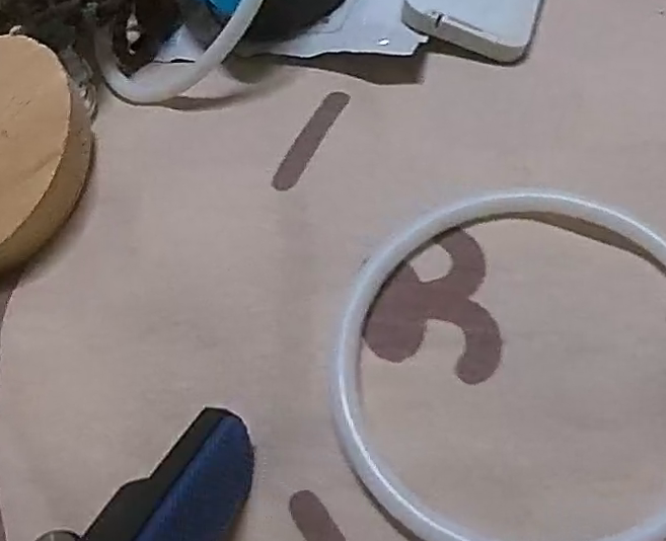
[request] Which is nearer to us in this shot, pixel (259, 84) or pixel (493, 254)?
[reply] pixel (493, 254)
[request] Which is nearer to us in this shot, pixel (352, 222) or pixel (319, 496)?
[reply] pixel (319, 496)
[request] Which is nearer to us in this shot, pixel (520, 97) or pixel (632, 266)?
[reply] pixel (632, 266)
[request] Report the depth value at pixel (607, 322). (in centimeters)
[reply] 11.7 centimeters
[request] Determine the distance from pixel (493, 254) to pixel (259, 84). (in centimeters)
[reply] 8.6 centimeters
